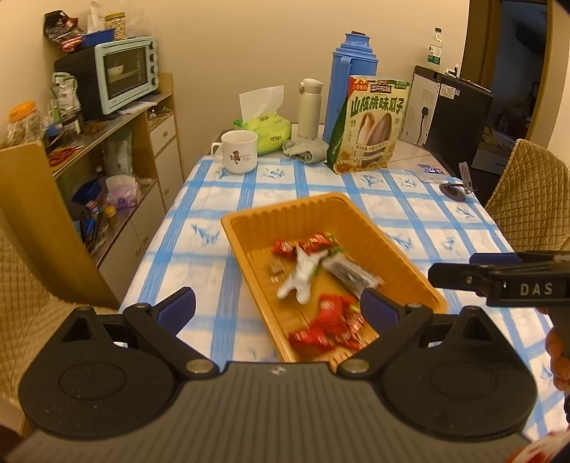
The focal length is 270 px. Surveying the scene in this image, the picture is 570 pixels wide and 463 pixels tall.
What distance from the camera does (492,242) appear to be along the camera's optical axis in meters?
0.464

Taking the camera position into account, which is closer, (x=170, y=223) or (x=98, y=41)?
(x=170, y=223)

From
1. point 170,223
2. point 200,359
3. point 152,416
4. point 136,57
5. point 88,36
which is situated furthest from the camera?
point 136,57

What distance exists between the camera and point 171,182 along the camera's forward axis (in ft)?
4.360

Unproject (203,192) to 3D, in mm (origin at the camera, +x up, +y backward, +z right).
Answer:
(70, -546, -158)

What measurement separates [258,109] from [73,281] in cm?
88.2

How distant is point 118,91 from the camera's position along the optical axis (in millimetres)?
843

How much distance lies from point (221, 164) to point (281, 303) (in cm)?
41.9

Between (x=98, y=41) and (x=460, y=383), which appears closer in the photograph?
(x=460, y=383)

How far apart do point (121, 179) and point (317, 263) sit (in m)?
0.932

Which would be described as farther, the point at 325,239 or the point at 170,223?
the point at 170,223

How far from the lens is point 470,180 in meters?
0.573

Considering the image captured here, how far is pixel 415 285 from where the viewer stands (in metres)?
0.310

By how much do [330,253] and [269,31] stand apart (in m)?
1.102

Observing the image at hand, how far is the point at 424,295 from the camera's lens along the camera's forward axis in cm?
29.6

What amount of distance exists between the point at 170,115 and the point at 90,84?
0.528 meters

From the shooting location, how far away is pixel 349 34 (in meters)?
0.548

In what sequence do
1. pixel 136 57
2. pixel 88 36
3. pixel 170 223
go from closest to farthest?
pixel 170 223 < pixel 88 36 < pixel 136 57

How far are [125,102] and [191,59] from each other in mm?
406

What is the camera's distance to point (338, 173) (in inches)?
24.87

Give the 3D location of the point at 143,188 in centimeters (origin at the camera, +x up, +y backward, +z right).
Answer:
(16.5, -107.8, -60.4)

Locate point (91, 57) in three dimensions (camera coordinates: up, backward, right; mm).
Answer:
(609, -639, -678)

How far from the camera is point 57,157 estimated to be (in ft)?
1.832
